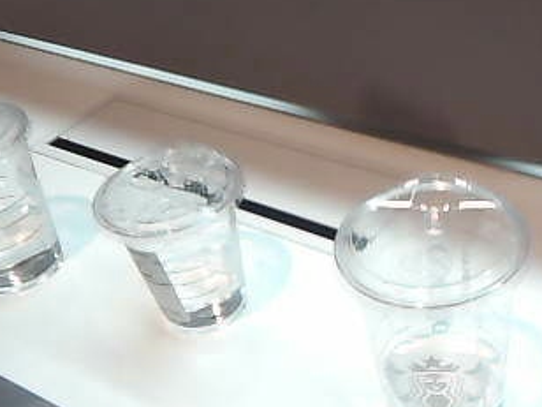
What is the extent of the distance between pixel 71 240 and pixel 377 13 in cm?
31.4

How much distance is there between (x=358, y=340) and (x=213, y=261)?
110mm

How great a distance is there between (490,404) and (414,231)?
0.110m

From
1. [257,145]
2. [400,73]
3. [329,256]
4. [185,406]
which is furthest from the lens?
[257,145]

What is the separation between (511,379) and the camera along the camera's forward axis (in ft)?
1.591

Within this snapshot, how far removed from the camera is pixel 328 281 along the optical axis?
0.592 m

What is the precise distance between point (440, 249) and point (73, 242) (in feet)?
1.307

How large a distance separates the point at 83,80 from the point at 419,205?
24.63 inches

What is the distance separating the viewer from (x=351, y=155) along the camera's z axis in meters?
0.722

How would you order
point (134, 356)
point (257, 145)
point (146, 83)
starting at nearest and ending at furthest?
point (134, 356), point (257, 145), point (146, 83)

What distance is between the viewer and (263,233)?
653 millimetres

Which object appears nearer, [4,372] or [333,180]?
[4,372]

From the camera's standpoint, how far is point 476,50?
0.594 metres

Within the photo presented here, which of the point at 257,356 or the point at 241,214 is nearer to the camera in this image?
the point at 257,356

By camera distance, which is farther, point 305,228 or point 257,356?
point 305,228

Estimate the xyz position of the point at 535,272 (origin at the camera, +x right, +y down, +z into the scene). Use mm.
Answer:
(190, 49, 556)

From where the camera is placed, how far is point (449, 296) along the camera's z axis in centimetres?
35.2

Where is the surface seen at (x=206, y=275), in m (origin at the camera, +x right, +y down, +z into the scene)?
(-0.042, 0.048, 0.543)

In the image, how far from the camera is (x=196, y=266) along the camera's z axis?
53.3cm

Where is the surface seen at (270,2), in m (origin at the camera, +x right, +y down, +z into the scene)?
(0.000, -0.174, 0.705)

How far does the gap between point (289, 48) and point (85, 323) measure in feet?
0.976

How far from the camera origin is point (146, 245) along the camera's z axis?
509 millimetres

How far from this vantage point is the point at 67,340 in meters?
0.595
